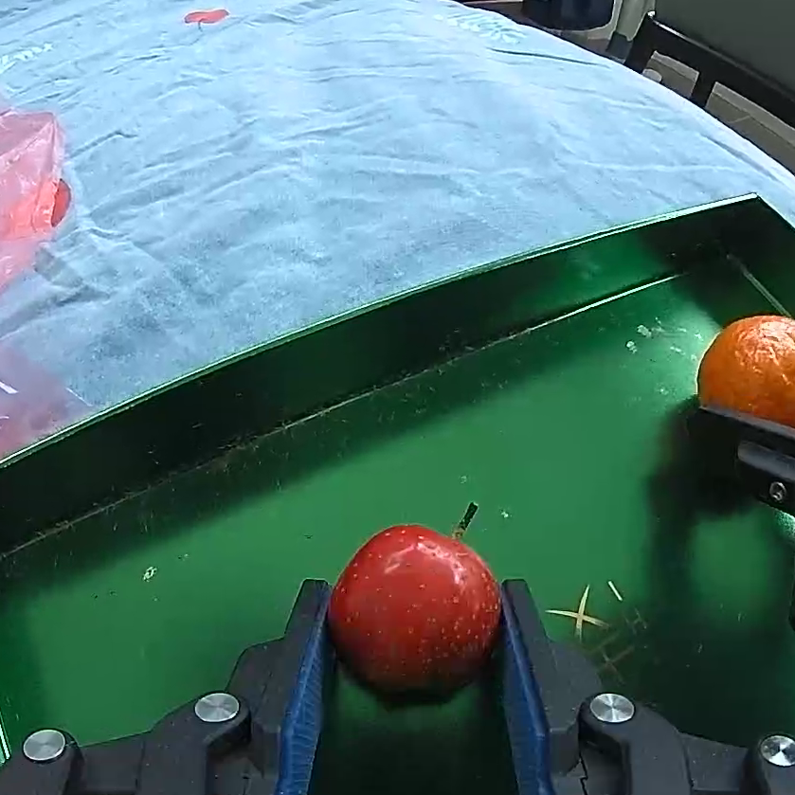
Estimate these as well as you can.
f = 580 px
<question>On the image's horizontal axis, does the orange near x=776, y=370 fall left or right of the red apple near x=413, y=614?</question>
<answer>right</answer>
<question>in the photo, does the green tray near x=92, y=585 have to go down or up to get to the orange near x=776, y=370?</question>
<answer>up</answer>
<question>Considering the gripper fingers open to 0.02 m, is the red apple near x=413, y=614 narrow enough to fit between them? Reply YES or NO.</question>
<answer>NO</answer>
